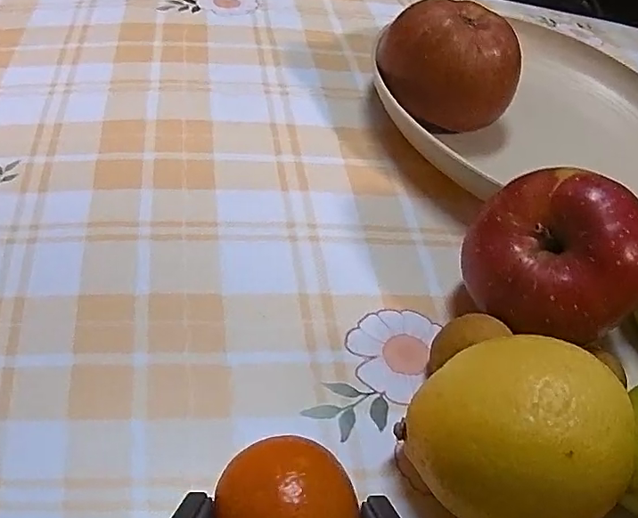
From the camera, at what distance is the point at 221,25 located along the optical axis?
37.0 cm

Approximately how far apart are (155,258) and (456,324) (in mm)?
106

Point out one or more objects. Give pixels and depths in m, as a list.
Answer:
- big lemon (520, 436): 0.148 m
- desk (30, 196): 0.245 m
- cream plate (609, 125): 0.359 m

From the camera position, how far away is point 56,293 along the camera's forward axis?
0.214m

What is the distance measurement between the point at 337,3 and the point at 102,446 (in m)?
0.340

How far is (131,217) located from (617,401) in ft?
0.590

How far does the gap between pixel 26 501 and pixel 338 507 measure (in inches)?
3.50

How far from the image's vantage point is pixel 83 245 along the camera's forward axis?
23.1cm

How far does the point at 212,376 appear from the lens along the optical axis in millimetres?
202

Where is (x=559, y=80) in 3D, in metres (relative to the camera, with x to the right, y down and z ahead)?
(0.146, -0.112, 0.378)

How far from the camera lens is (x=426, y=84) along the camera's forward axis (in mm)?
287

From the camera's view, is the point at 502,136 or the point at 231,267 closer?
the point at 231,267

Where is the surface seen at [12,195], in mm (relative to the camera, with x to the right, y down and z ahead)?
(-121, -28, 244)

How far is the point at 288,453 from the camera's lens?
0.143 m

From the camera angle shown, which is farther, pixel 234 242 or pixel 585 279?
pixel 234 242

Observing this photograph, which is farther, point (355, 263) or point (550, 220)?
point (355, 263)

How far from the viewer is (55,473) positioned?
6.66 inches

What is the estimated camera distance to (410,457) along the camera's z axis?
0.173 m
